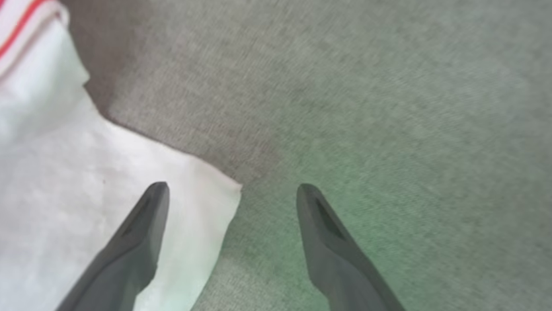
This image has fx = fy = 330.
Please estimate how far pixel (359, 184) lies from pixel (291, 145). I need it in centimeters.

Estimated: 3.3 centimeters.

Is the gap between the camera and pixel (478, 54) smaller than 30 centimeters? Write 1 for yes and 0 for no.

1

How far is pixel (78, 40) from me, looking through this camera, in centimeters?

I'd estimate 14.2 centimeters.

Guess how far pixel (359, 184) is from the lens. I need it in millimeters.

145 millimeters, roughly.

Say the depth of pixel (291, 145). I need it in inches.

Roughly 5.7 inches from the viewpoint.

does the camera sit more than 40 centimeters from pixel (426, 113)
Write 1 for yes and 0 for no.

0

